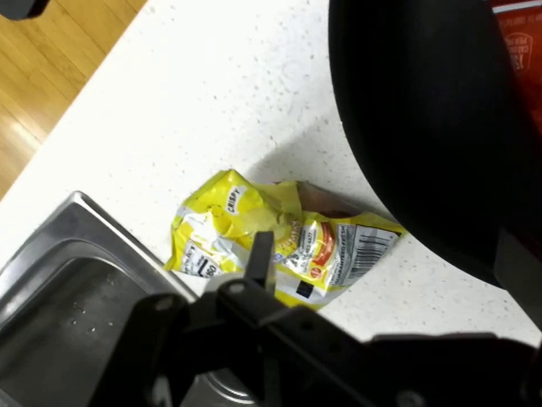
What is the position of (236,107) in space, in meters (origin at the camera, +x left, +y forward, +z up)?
(0.023, 0.286, 0.065)

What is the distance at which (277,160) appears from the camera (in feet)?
0.964

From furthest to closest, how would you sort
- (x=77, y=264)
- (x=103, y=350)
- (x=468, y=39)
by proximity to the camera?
(x=103, y=350)
(x=77, y=264)
(x=468, y=39)

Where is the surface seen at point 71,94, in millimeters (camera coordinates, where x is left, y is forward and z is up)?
(580, 1273, 319)

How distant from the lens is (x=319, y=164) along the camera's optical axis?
0.936 ft

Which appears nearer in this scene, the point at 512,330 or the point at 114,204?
the point at 512,330

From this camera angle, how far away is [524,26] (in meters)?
0.198

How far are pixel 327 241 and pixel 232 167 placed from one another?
9.9 cm

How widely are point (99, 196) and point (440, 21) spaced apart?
0.963 feet

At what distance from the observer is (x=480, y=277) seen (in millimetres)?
227

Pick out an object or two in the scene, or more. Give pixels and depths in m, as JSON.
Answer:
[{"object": "yellow bag", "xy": [333, 249], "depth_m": 0.251}, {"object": "black pan", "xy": [423, 113], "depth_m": 0.238}]

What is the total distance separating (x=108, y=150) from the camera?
13.34 inches

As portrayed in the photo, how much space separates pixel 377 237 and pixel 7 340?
1.604 ft

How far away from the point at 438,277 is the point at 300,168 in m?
0.129

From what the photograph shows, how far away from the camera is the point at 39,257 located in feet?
1.381

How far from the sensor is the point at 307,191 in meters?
0.287

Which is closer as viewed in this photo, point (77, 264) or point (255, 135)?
point (255, 135)

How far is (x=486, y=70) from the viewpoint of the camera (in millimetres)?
219
